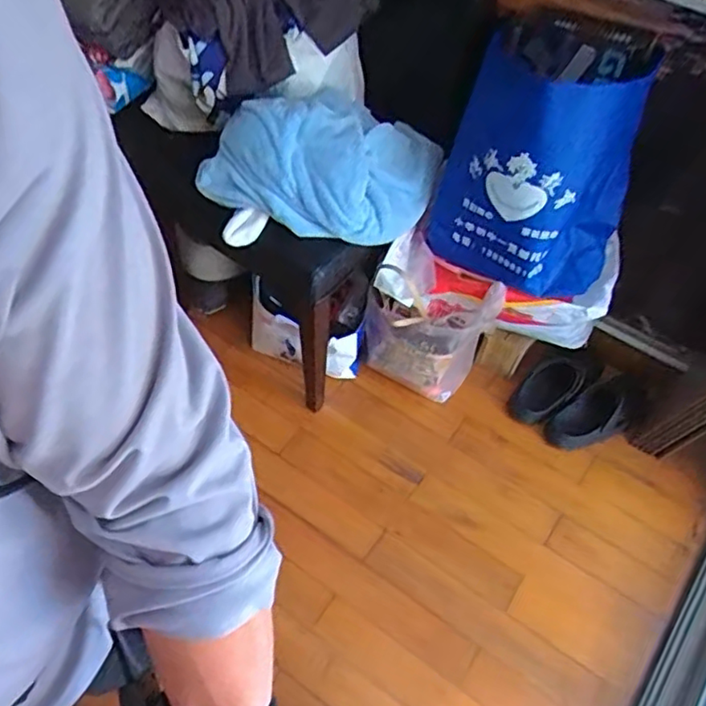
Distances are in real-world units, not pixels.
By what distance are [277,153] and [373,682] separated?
1.021 m

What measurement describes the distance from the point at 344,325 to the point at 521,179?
549mm

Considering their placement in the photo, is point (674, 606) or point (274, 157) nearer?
point (274, 157)

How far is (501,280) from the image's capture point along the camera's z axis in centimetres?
122.8

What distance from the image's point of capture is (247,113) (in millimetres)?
1150

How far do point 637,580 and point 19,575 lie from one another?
52.93 inches

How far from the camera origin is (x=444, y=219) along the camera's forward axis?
1248mm

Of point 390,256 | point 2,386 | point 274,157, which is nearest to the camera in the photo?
point 2,386

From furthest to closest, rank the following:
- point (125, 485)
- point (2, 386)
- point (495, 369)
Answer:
point (495, 369) > point (125, 485) > point (2, 386)

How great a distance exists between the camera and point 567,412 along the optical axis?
1.550 m

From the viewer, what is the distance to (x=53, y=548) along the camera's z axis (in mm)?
335

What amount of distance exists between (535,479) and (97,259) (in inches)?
52.97

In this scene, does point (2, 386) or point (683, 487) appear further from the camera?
point (683, 487)

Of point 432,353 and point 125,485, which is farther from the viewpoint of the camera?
point 432,353

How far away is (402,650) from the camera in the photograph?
122.0cm

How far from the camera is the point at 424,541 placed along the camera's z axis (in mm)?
1354

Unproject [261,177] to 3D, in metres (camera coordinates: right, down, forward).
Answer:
(-0.167, -0.313, 1.154)

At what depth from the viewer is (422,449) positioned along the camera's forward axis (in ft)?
4.828

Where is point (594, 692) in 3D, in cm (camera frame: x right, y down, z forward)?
(47.9, 67.3, 118.4)

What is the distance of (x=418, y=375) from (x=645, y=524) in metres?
0.619

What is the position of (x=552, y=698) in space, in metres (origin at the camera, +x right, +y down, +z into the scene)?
(0.395, 0.682, 1.177)

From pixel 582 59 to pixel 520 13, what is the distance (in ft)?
0.811

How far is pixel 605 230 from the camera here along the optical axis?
3.658ft
